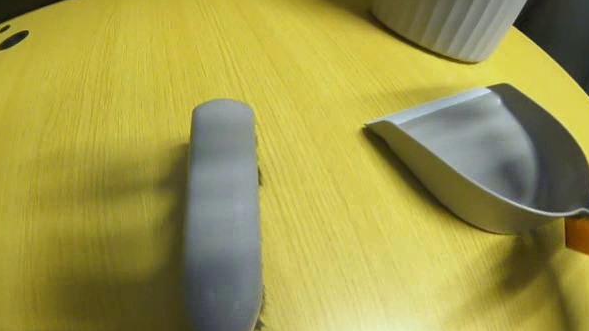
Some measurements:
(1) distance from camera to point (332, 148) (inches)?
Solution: 9.2 inches.
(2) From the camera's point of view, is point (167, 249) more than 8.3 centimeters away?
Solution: Yes.
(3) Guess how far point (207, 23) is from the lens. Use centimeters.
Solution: 32.1 centimeters.
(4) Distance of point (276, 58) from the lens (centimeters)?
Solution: 29.3 centimeters.
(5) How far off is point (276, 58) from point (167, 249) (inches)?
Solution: 8.6 inches.
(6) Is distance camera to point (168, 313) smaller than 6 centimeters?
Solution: No.
